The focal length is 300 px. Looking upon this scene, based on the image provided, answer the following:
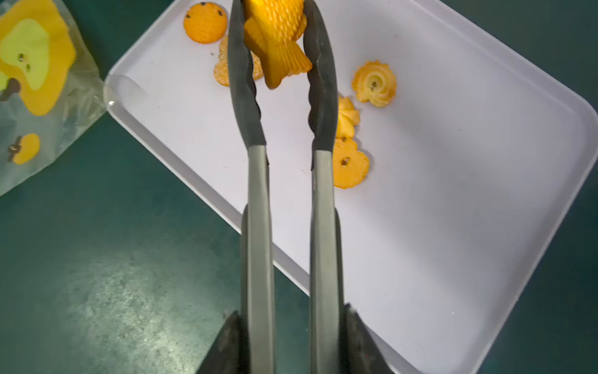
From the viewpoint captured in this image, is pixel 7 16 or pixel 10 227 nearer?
pixel 10 227

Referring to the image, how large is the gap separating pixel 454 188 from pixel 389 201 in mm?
58

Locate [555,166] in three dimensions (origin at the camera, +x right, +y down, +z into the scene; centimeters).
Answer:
(22.5, -1.7, 27.0)

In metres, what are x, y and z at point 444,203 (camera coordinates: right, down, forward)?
(0.125, 0.012, 0.264)

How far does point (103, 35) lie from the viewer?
0.284 metres

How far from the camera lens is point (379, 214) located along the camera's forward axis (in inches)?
10.33

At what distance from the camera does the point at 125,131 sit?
272mm

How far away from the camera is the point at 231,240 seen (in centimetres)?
26.0

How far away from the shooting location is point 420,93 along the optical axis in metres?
0.278

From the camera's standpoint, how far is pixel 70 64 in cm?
27.0

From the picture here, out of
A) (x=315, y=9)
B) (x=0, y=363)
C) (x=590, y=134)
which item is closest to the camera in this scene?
(x=315, y=9)

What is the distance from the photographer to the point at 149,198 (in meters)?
0.264

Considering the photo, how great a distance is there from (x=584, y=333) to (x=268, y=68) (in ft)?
1.022

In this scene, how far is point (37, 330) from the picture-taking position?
24.8 centimetres

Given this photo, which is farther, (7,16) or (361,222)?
(7,16)

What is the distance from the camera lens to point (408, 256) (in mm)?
258

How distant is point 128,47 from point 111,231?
167 millimetres

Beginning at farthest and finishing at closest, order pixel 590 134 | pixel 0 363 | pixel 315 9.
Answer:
pixel 590 134 → pixel 0 363 → pixel 315 9

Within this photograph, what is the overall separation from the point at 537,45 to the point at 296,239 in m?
0.290

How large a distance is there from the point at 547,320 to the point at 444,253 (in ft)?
0.297

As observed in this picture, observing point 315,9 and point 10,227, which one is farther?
point 10,227

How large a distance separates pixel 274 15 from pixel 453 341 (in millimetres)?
256

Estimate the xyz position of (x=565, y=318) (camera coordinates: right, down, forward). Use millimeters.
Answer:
(213, 97, 255)
